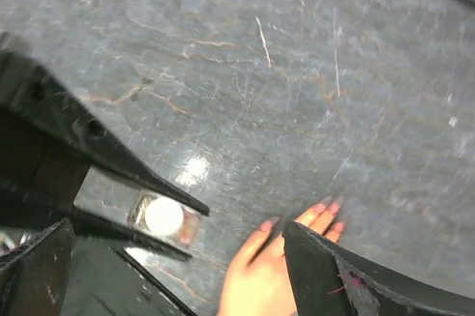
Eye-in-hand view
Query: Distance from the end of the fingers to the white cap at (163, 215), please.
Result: 3.6 cm
